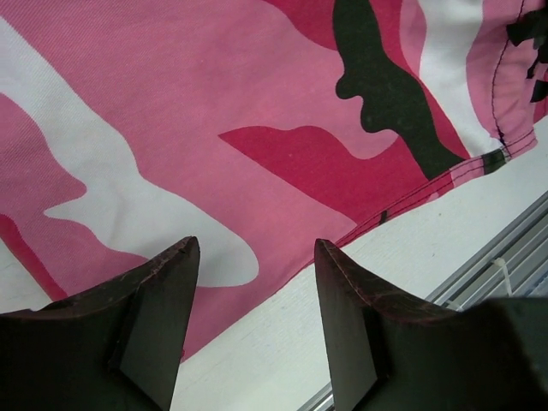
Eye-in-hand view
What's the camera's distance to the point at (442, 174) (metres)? I'd estimate 0.257 m.
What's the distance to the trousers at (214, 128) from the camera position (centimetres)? It's 17.6 cm away.
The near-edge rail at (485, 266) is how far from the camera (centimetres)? About 34.4 cm.
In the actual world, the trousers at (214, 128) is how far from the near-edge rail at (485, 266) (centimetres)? 32.0 cm
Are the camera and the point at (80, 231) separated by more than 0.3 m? no
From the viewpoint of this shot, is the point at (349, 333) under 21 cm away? yes
